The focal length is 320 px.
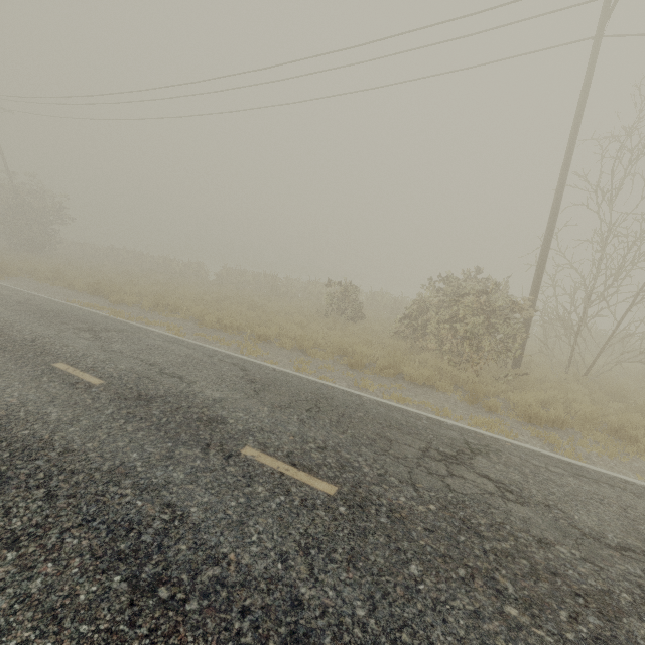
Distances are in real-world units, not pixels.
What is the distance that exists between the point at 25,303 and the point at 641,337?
2009 centimetres

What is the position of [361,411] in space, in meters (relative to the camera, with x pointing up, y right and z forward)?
(-1.85, 0.81, 6.70)

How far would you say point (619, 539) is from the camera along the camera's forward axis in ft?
13.3

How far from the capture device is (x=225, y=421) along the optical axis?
5469 millimetres

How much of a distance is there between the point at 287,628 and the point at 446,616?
140cm

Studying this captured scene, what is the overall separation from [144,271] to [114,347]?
20778 mm

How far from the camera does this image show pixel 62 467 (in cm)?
397

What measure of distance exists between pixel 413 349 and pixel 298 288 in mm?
15162

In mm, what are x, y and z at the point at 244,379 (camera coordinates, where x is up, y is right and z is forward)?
(-1320, -1811, 7477)

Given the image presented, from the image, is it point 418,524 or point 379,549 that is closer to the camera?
point 379,549

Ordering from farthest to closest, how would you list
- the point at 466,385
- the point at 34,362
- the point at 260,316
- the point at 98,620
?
the point at 260,316, the point at 466,385, the point at 34,362, the point at 98,620

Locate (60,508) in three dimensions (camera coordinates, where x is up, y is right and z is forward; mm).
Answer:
(-1967, -2767, 3412)

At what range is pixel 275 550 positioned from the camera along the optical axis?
10.6 ft

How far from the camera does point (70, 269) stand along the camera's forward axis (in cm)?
2130

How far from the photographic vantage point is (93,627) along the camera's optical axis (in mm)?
2451

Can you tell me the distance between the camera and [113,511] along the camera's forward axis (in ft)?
11.3

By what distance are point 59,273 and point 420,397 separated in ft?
64.7

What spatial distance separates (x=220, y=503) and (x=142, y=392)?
331cm

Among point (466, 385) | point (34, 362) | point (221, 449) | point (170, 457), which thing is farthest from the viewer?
point (466, 385)

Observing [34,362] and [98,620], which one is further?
[34,362]

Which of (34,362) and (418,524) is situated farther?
(34,362)
